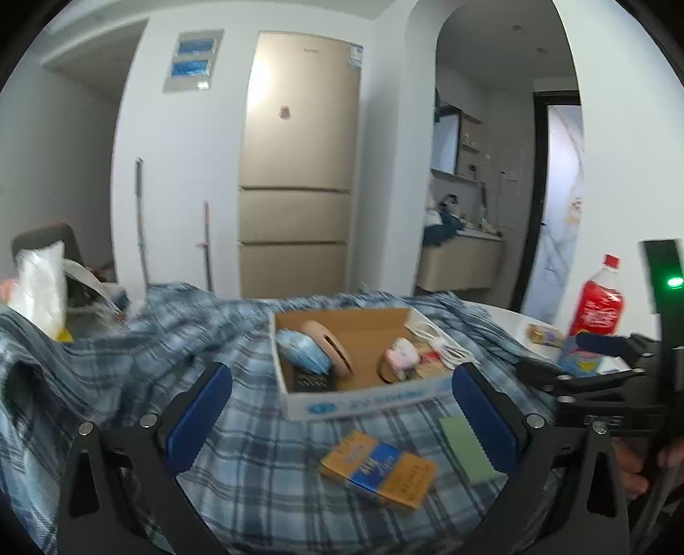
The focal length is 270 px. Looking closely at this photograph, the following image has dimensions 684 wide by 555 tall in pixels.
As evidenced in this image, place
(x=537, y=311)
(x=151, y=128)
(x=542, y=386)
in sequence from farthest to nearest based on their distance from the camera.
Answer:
1. (x=537, y=311)
2. (x=151, y=128)
3. (x=542, y=386)

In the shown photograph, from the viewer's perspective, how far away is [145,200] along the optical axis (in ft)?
4.17

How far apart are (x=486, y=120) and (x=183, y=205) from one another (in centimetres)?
257.8

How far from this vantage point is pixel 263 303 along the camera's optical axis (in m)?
0.49

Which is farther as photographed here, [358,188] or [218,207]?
[358,188]

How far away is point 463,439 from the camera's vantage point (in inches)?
8.42

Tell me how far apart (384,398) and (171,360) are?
25.4 centimetres

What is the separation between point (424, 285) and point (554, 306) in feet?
3.56

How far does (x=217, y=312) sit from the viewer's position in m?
0.44

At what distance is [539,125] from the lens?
1.40 metres

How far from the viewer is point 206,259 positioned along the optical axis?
4.117 feet

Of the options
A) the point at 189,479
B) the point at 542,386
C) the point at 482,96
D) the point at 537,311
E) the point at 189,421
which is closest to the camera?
the point at 189,421

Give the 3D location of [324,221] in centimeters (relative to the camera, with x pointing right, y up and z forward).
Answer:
(-8.1, 26.0, 121.5)

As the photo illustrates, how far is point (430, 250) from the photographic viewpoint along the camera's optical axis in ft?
5.21

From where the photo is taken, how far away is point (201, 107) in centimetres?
120.8

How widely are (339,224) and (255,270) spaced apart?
1.483 ft

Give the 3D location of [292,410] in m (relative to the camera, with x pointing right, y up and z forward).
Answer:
(-0.047, -0.125, 0.224)

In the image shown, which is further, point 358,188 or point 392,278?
point 358,188

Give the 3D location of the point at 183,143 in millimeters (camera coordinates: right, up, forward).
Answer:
(-969, 829, 1251)

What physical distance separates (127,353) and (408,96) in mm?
1606

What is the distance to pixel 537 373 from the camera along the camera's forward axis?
13.0 centimetres

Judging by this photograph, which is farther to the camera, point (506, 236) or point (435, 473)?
point (506, 236)

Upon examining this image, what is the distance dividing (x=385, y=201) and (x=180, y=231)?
1.26 m
